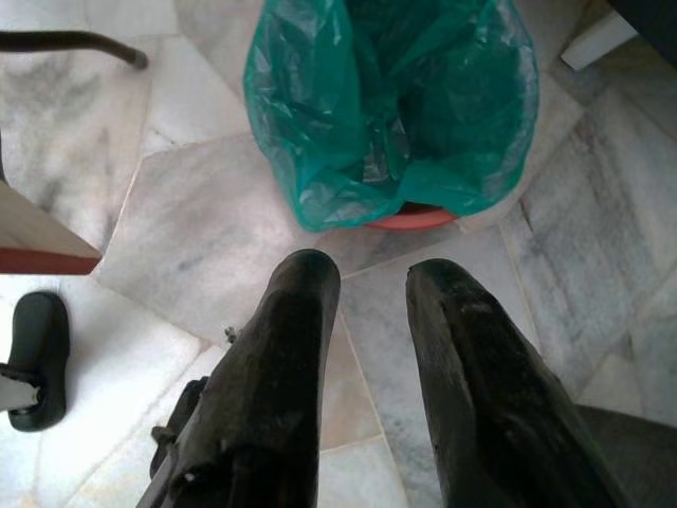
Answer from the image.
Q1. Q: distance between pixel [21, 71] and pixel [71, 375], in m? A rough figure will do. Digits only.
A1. 0.44

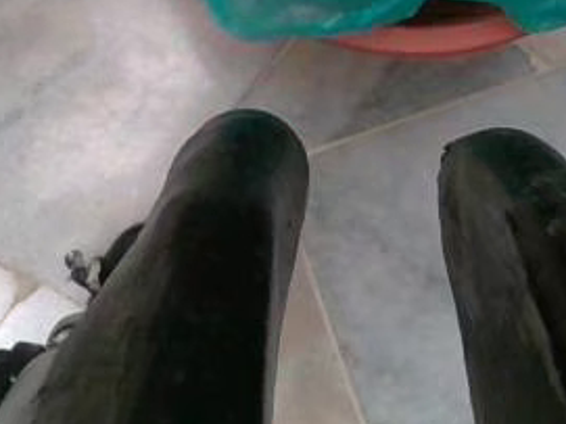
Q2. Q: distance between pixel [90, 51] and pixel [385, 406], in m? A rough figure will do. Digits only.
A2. 0.36

